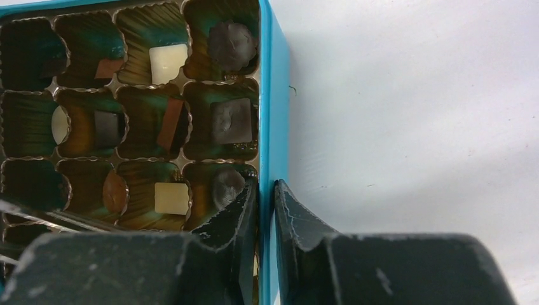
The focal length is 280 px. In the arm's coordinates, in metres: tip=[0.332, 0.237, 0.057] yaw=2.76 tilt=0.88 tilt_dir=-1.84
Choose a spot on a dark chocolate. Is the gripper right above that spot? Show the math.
Dark chocolate: at (232, 42)
Where the gripper would land: (265, 184)
Gap right in the picture ≈ -0.019 m
Gap up in the picture ≈ 0.080 m
Picture right, in the arm's axes = (cos(yaw), sin(yaw)) = (cos(2.76), sin(2.76)) = (-0.928, 0.372)
Picture up, in the arm's axes = (-sin(yaw), cos(yaw)) = (-0.372, -0.928)
Move = gap right × picture right + gap up × picture up = -0.019 × (-0.928, 0.372) + 0.080 × (-0.372, -0.928) = (-0.012, -0.081) m
New position = tip + move = (0.332, 0.237) + (-0.012, -0.081) = (0.320, 0.156) m
Distance to move = √((-0.012)² + (-0.081)²) = 0.082 m
Lined up (within 0.02 m)? 0.082 ≥ 0.02, so no
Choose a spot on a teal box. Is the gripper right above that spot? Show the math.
Teal box: at (270, 74)
Where the gripper would land: (265, 184)
Gap right in the picture ≈ 0.005 m
Gap up in the picture ≈ 0.055 m
Picture right, in the arm's axes = (cos(yaw), sin(yaw)) = (cos(2.76), sin(2.76)) = (-0.928, 0.372)
Picture up, in the arm's axes = (-sin(yaw), cos(yaw)) = (-0.372, -0.928)
Move = gap right × picture right + gap up × picture up = 0.005 × (-0.928, 0.372) + 0.055 × (-0.372, -0.928) = (-0.025, -0.049) m
New position = tip + move = (0.332, 0.237) + (-0.025, -0.049) = (0.307, 0.188) m
Distance to move = √((-0.025)² + (-0.049)²) = 0.055 m
Lined up (within 0.02 m)? 0.055 ≥ 0.02, so no
